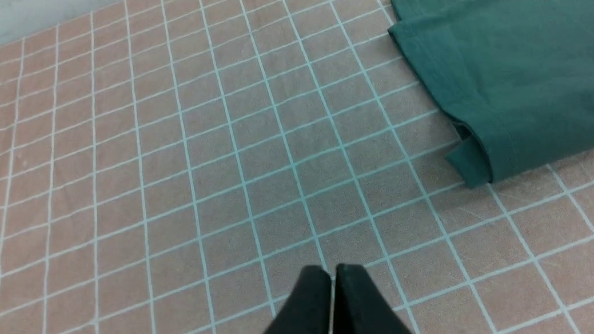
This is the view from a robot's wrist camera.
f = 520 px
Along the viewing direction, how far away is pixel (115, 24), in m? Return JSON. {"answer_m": 0.660}
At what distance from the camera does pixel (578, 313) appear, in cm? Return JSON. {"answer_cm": 33.0}
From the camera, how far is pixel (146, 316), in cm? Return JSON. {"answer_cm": 41.8}
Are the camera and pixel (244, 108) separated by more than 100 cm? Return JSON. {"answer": false}
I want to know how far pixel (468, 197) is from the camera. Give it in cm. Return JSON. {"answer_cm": 39.8}
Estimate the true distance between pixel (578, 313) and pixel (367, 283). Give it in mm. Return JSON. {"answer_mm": 295}
